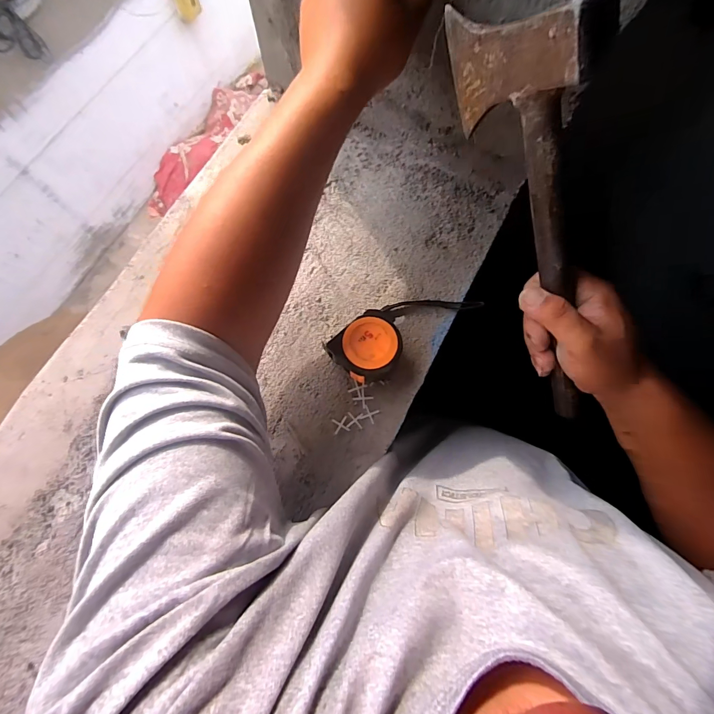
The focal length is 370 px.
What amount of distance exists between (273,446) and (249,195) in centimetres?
24.1

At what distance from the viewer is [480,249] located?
452 mm

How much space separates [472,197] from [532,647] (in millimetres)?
451

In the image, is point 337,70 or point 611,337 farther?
point 611,337

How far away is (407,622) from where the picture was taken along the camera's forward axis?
206 mm

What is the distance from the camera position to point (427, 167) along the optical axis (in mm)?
480

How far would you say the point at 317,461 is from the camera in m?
0.385

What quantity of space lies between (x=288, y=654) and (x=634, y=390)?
332mm

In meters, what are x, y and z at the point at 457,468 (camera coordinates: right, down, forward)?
(0.113, 0.124, 0.418)

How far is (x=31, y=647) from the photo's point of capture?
372 mm

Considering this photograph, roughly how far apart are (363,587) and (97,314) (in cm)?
40.8

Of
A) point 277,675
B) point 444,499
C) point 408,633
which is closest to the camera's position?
point 277,675

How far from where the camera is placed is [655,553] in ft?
0.857

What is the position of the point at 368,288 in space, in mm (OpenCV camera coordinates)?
(13, -81, 440)

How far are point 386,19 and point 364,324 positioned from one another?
24.1 cm

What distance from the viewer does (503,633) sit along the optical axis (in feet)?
0.719

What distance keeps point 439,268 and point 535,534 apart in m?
0.291

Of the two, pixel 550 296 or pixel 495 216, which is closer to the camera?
pixel 550 296

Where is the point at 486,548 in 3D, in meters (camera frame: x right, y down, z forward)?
(0.104, 0.154, 0.302)

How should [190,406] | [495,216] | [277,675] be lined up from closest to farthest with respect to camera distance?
[277,675] < [190,406] < [495,216]

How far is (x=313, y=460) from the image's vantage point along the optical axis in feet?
1.264

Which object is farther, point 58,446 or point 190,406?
point 58,446

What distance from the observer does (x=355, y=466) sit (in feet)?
1.260
